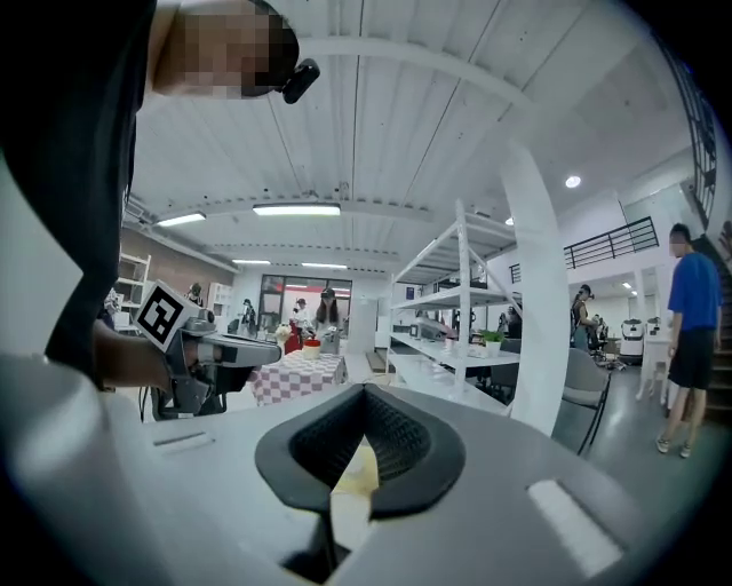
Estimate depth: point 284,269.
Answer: 500.4 centimetres.
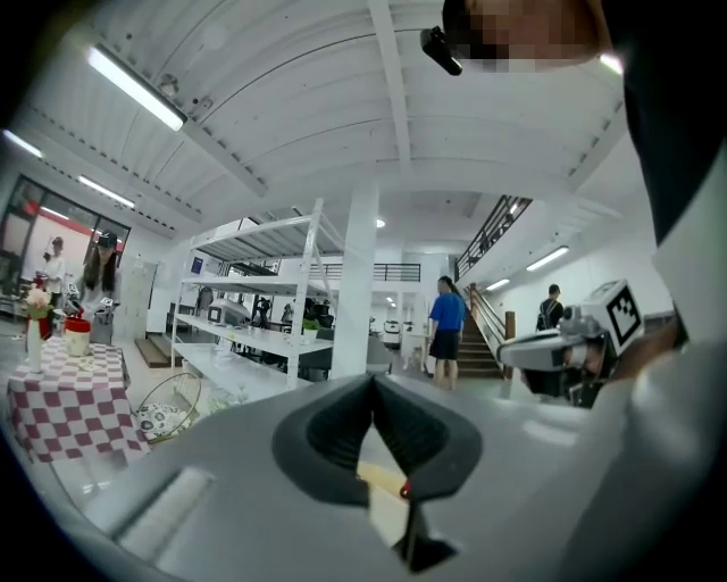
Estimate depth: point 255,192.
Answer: 183.8 centimetres.
